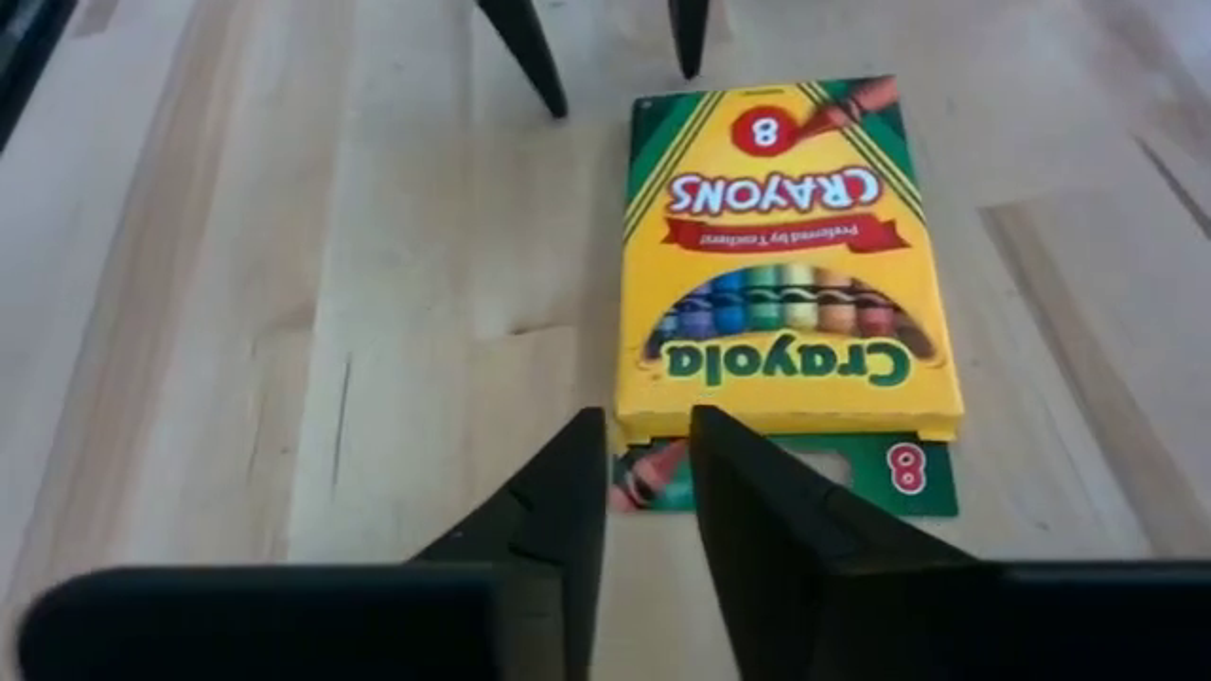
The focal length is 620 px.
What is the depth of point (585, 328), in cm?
15.5
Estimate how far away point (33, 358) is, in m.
0.182
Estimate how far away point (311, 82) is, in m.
0.223
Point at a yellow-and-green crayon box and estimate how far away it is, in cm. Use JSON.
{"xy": [784, 318], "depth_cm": 13.3}
